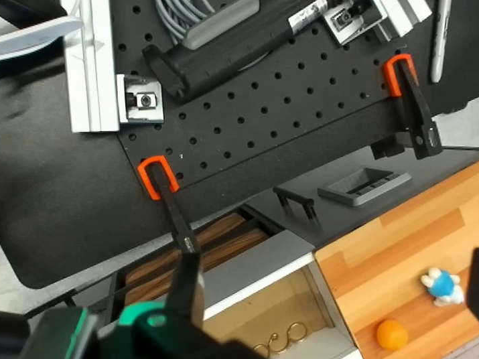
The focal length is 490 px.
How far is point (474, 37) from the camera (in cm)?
52.7
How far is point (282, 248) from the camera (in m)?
0.776
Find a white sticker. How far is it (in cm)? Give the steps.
Pixel: (313, 11)
Edges: (291, 27), (326, 0)
Apparent size = √((326 - 291)² + (27 - 0)²) = 44 px
Physical size ≈ 4.1 cm
Distance from the camera = focal length × physical size / apparent size = 490 × 4.1 / 44 = 45.7 cm
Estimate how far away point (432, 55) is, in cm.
51.1
